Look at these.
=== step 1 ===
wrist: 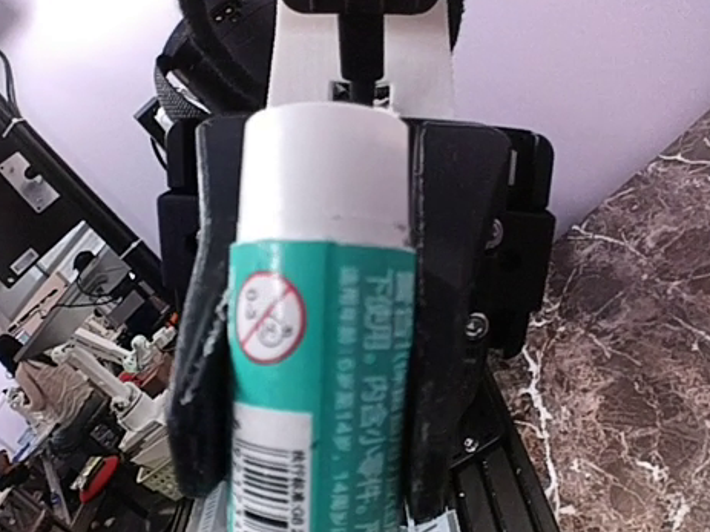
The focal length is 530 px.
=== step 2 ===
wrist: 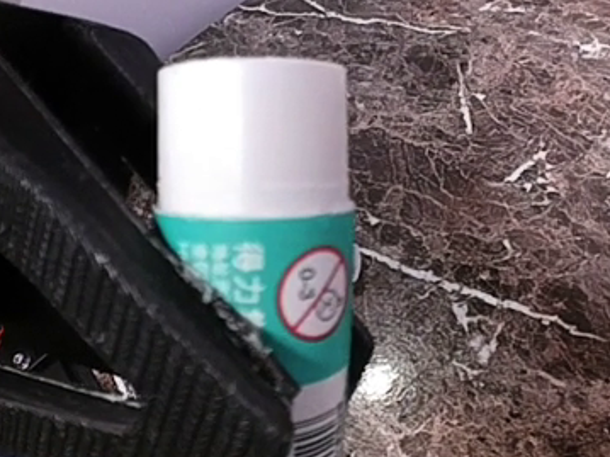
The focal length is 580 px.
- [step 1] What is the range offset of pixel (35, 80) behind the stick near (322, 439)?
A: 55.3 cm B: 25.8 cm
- A
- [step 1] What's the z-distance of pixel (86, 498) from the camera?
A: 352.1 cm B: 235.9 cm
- B
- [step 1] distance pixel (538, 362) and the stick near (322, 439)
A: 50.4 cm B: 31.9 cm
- A
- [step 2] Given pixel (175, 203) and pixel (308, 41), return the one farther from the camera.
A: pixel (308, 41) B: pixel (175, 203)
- A
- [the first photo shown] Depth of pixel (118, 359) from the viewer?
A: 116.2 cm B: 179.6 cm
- A
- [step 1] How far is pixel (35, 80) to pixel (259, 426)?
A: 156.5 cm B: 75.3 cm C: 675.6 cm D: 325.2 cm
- B
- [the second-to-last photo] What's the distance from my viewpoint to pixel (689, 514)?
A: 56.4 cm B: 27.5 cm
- B
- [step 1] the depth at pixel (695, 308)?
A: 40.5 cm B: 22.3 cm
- A
